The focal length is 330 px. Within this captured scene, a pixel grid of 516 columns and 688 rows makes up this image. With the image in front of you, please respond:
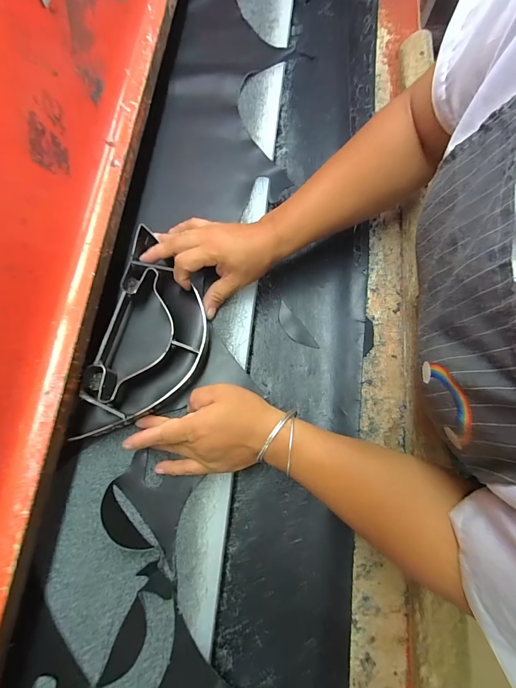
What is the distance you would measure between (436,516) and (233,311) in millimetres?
289

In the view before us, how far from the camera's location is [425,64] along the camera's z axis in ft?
1.625

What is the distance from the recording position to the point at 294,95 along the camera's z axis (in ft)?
1.772

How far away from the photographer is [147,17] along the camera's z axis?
450 millimetres

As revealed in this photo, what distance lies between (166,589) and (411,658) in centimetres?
24.8

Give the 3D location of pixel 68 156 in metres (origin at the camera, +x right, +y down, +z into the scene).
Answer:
(-0.186, -0.184, 0.326)

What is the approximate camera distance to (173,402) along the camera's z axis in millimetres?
390

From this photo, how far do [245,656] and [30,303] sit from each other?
412 mm

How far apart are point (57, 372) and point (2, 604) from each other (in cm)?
19.4

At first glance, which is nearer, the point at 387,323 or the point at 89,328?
the point at 89,328

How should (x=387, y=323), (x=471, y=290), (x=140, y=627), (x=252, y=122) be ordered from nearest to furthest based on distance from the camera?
(x=471, y=290), (x=140, y=627), (x=387, y=323), (x=252, y=122)

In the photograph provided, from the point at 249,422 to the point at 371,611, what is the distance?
0.235 m

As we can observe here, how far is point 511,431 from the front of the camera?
0.189 meters

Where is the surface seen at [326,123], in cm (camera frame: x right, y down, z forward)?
(10.8, -34.7, 52.6)

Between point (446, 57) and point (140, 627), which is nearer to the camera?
point (446, 57)

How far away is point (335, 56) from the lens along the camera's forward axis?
55.7cm

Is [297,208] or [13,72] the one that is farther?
[297,208]

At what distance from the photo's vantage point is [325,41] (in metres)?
0.569

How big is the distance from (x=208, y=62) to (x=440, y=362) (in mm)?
566

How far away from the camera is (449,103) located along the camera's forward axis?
0.283 m

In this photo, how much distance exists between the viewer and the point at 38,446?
0.306 meters

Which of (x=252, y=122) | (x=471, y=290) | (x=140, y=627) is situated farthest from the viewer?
(x=252, y=122)

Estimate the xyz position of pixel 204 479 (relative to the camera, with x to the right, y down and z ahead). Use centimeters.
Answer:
(-5.8, 14.8, 36.3)
